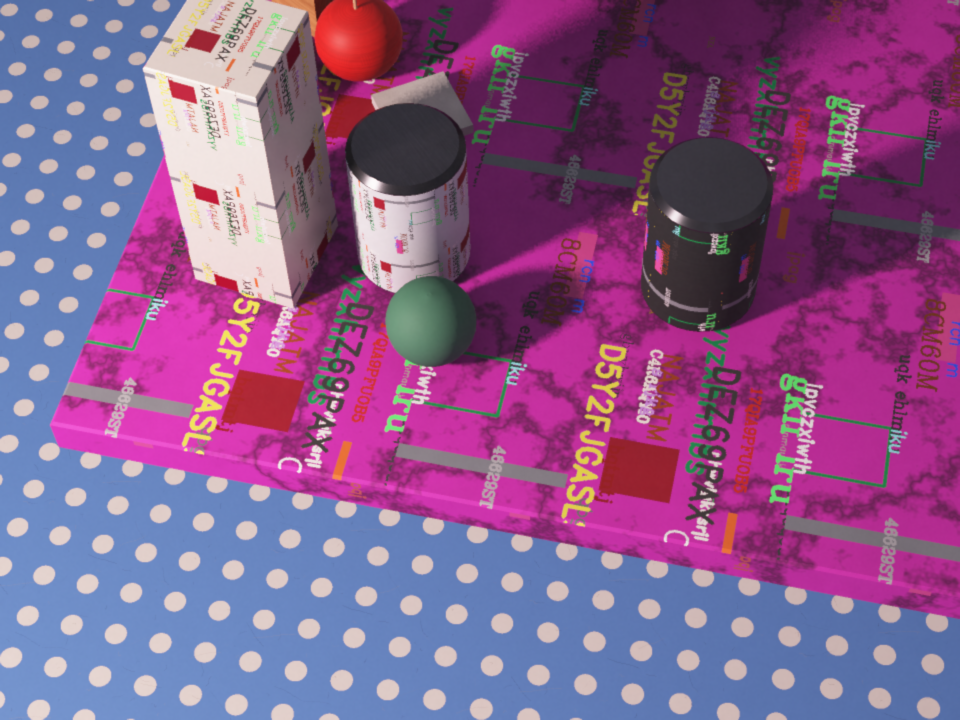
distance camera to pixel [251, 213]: 111 cm
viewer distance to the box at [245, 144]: 106 cm
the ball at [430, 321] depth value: 111 cm
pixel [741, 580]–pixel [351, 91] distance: 93 cm
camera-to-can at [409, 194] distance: 110 cm
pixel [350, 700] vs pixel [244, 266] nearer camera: Pixel [244, 266]
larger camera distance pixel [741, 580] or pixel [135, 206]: Pixel [135, 206]
